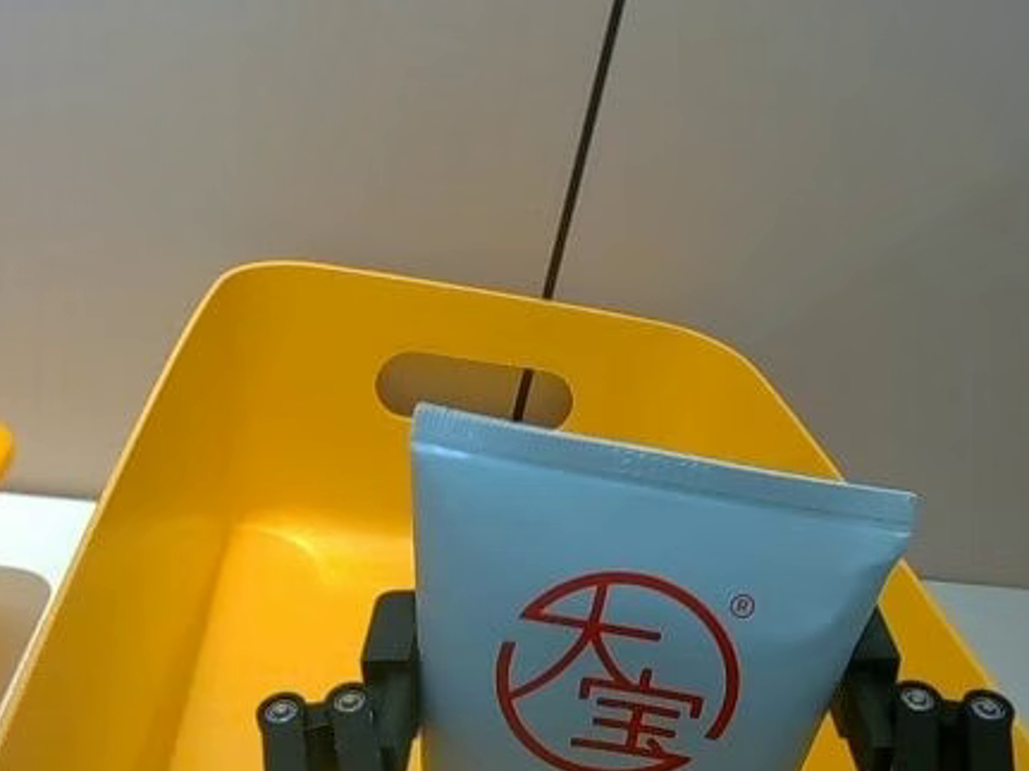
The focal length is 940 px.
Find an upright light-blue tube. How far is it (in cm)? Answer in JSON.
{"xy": [657, 552], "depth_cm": 14.3}
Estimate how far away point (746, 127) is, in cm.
35.1
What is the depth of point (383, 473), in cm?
38.8
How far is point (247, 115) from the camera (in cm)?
32.2
